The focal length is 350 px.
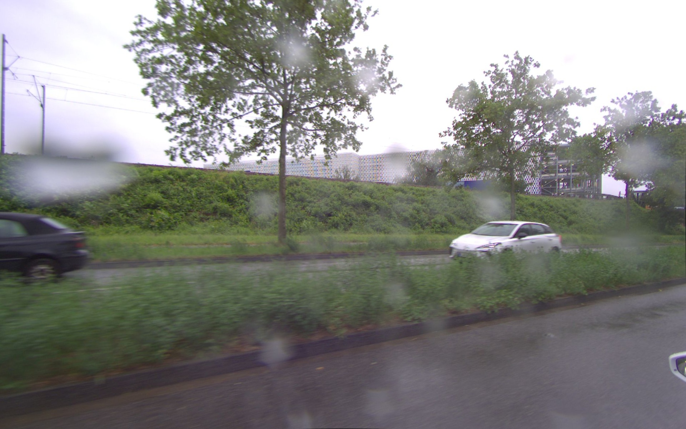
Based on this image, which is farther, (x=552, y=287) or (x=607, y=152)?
(x=607, y=152)

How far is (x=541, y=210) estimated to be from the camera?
4713cm

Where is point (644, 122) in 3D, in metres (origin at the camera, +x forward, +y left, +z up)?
(25.99, -22.11, 6.69)

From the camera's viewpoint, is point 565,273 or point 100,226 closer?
point 565,273

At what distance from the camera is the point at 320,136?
17.0 m

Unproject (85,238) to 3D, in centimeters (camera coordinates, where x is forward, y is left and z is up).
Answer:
(739, 547, -43)

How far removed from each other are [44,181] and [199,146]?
16569 millimetres

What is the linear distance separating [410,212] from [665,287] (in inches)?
1056

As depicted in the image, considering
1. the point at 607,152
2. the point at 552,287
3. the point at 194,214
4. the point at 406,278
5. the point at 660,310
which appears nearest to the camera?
the point at 406,278

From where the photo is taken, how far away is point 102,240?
7.55 metres

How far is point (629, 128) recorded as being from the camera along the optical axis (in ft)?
89.9

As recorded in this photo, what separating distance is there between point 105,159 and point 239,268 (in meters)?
30.4

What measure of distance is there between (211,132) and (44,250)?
27.2 feet

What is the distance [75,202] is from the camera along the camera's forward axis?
22559 millimetres

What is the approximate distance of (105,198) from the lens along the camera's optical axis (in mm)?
24095

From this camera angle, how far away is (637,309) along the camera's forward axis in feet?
27.7

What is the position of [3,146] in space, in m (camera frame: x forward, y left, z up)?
(25.79, 25.09, 4.95)

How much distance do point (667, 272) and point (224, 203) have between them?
24.7 meters

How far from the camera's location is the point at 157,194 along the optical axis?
25044 mm

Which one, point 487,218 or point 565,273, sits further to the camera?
point 487,218

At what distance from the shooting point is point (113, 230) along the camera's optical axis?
25.5ft

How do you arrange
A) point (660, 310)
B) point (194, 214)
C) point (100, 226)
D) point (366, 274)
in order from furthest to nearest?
point (194, 214), point (660, 310), point (100, 226), point (366, 274)

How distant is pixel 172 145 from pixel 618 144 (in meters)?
32.6
